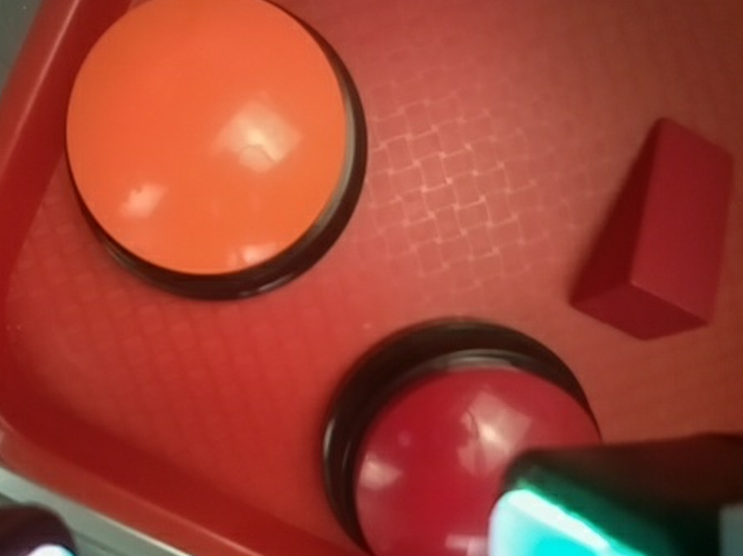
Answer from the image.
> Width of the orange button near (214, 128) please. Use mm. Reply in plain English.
The orange button near (214, 128) is roughly 77 millimeters across.
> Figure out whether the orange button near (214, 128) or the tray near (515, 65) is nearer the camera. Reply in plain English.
In the comparison between the tray near (515, 65) and the orange button near (214, 128), the closer to the camera is the orange button.
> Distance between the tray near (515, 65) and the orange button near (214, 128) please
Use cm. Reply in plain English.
The estimated distance from the orange button near (214, 128) to the tray near (515, 65) is 9.8 centimeters.
